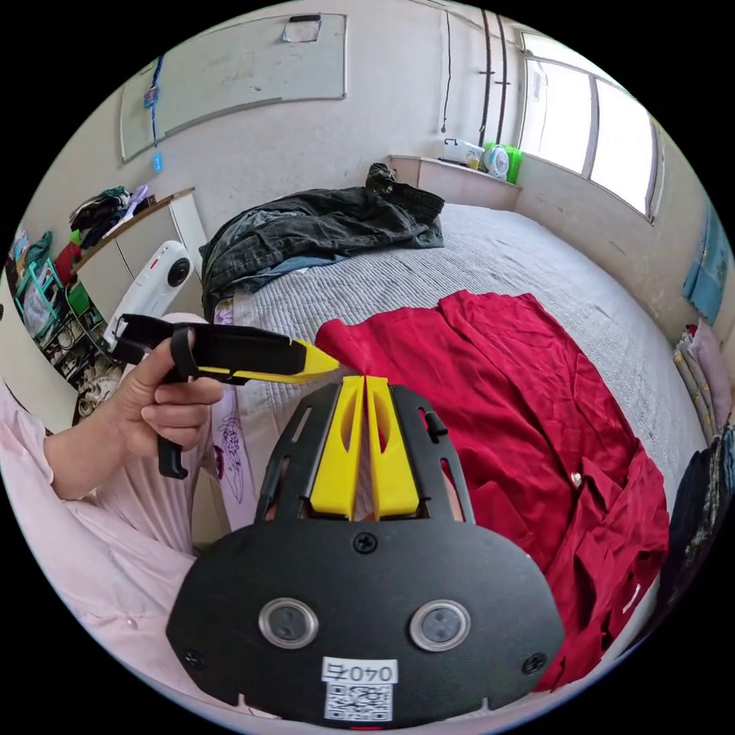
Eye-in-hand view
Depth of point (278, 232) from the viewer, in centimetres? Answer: 39.0
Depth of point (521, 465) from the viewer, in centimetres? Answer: 18.5
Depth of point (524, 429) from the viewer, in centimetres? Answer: 20.4
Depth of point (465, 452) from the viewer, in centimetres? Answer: 19.2
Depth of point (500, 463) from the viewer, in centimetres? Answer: 18.5
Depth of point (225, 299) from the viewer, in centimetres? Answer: 36.8
